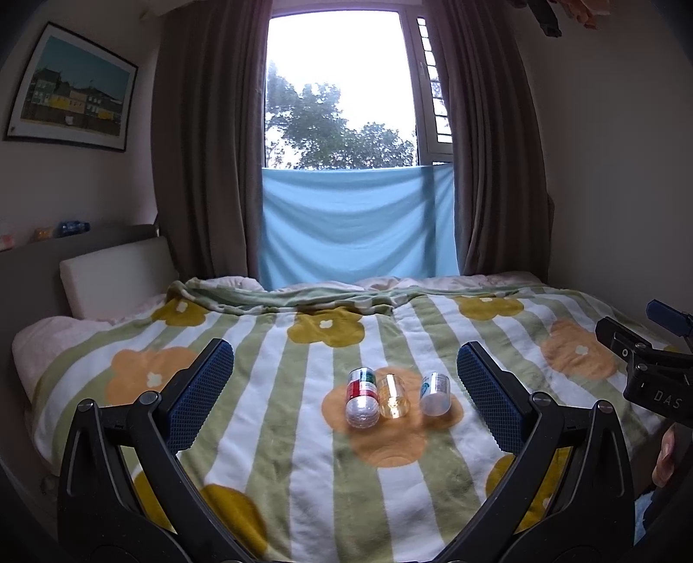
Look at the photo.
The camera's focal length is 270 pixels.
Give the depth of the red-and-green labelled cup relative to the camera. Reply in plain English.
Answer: I'd estimate 44.5 centimetres.
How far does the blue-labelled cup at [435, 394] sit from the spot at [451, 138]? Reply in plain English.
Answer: It comes to 136.5 centimetres.
